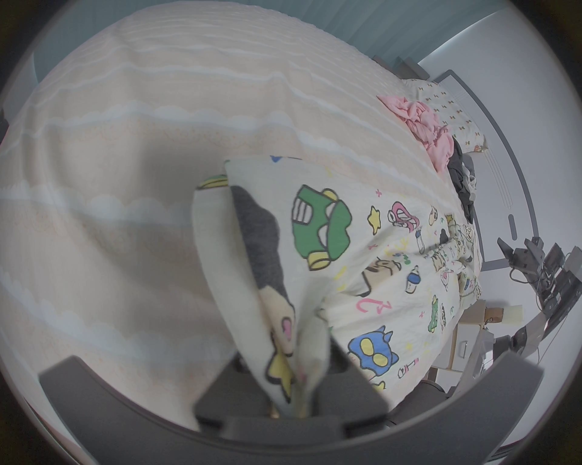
What's the camera's distance to point <192, 243> in millimeters?
74
Of point <181, 332> and point <425, 146>, which one is farther from the camera?
point <425, 146>
How far is point <192, 243> from point <181, 332> in millimeters?
47
Please report the distance between the lens and point <392, 262>. Give it in millimeters.
155
How far into the scene is point <304, 153>, counting from the camera in millimeters?
119
Given 80 mm, is point <264, 98> nearer the camera than that?
No.
